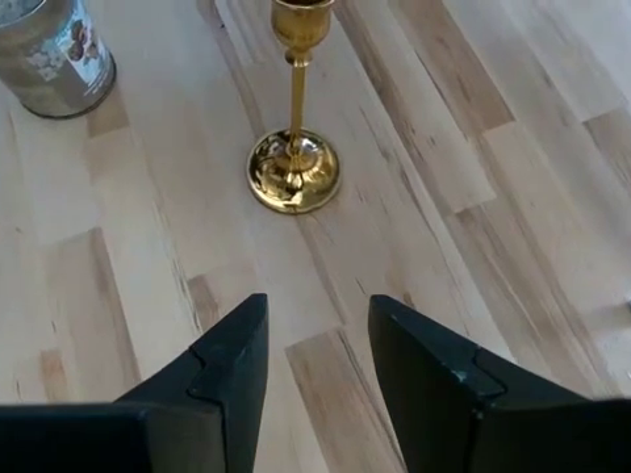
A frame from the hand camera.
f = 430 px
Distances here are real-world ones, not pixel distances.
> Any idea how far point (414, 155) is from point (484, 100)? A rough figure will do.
about 74 millimeters
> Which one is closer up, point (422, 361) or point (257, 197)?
point (422, 361)
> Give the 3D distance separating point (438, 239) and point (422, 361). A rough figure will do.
about 229 millimeters
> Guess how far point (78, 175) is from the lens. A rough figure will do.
about 292 millimeters
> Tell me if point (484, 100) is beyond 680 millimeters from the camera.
nope
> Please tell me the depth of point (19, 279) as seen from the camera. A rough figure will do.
about 267 millimeters
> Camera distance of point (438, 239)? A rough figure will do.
about 295 millimeters
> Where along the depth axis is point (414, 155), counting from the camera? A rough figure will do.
about 313 millimeters
